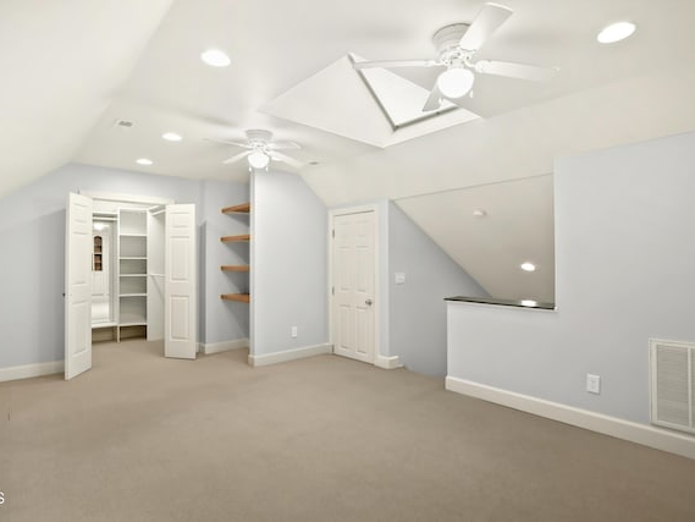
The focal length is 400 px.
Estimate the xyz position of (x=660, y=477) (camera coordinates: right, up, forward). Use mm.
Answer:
(1887, -1304, 2348)

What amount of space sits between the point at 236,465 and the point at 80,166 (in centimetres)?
444

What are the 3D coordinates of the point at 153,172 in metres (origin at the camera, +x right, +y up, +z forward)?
(-2.73, 1.24, 5.64)

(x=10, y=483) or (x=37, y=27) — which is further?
(x=10, y=483)

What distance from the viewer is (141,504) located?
216cm

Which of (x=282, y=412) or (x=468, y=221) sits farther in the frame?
(x=468, y=221)

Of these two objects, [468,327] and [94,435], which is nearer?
[94,435]

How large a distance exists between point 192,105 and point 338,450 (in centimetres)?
289

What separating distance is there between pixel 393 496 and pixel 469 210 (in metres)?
3.15

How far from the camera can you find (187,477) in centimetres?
243

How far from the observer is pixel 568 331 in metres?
3.16

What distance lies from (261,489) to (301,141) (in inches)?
125

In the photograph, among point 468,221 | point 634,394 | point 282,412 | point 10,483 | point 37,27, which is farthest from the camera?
point 468,221

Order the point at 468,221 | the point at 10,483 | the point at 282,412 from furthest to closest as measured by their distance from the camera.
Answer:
the point at 468,221, the point at 282,412, the point at 10,483

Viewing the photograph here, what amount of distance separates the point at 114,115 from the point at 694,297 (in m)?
4.64

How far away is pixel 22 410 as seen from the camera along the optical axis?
11.7ft

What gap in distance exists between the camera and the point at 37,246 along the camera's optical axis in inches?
187

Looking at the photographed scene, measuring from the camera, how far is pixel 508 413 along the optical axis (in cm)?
336

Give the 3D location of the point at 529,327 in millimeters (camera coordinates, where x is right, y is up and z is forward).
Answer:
(1585, -574, 3411)

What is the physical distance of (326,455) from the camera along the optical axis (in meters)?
2.70

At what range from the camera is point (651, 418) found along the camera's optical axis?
2741 mm

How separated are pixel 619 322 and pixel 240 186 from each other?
5.34 metres

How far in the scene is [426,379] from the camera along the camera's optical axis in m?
4.44
